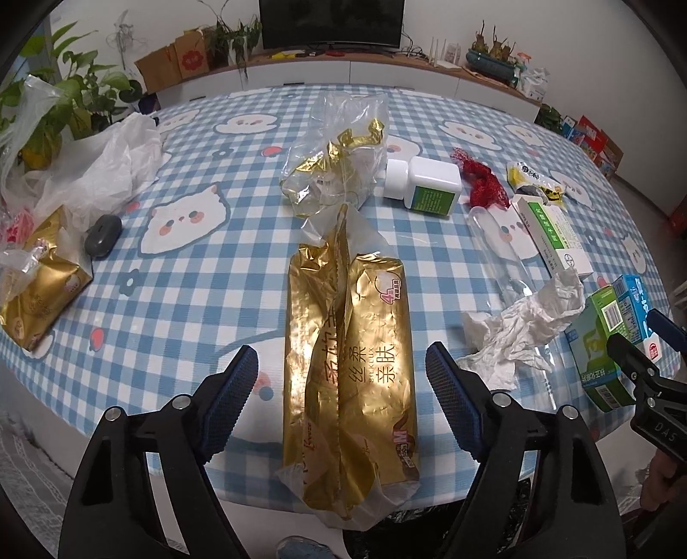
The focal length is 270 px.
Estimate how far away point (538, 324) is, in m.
0.14
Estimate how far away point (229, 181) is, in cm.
25.3
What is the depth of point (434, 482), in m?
0.12
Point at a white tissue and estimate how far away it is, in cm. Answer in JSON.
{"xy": [506, 338], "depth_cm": 14.5}
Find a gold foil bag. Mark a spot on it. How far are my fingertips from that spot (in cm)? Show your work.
Where the fingertips would meet: pixel (340, 351), depth ≈ 13.1 cm
Gold foil bag: pixel (351, 461), depth ≈ 9.2 cm
Forward = object depth − fingertip depth = 9.2 − 13.1 = -3.9 cm
Right of the fingertips ≈ 0.5 cm
Down from the fingertips ≈ 4.0 cm
Total distance = √(forward² + right² + down²) = √((-3.9)² + 0.5² + 4.0²) = 5.6 cm
